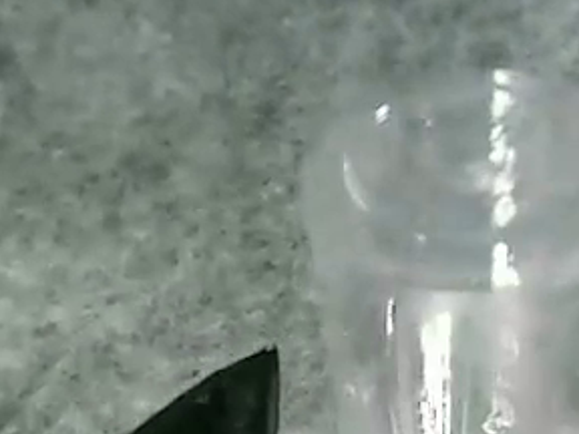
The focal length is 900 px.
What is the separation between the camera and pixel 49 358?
0.146 meters

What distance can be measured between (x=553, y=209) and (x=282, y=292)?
0.047 m

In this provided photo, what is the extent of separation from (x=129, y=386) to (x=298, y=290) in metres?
0.033

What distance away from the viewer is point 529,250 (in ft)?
0.490

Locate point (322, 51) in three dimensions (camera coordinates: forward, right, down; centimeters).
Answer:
(12.4, 0.5, -2.3)

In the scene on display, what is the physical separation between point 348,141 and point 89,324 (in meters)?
0.049

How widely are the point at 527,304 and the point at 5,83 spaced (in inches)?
3.57

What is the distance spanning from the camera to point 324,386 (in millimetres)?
163

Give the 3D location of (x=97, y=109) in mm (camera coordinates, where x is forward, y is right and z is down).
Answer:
(123, -25, -14)

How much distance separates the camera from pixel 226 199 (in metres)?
0.135

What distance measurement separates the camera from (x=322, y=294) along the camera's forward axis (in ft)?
0.491

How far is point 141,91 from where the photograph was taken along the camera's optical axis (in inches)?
4.83

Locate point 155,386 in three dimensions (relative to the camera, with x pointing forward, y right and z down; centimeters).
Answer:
(15.5, -2.2, 2.9)

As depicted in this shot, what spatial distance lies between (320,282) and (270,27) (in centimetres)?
4.6

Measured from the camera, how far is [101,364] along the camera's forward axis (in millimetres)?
150

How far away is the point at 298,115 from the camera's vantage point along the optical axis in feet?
0.425

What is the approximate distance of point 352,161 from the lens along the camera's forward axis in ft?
0.446
